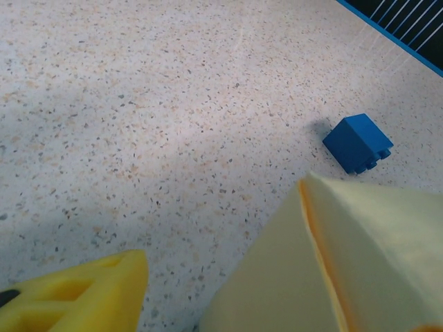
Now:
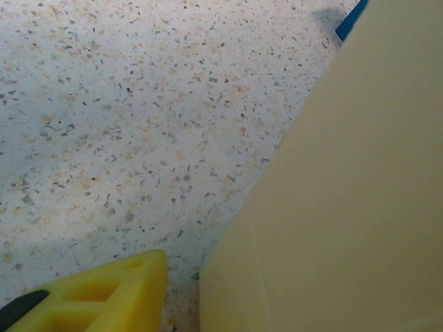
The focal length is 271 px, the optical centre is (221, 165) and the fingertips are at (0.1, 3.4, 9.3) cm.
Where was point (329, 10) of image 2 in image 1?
[316, 123]
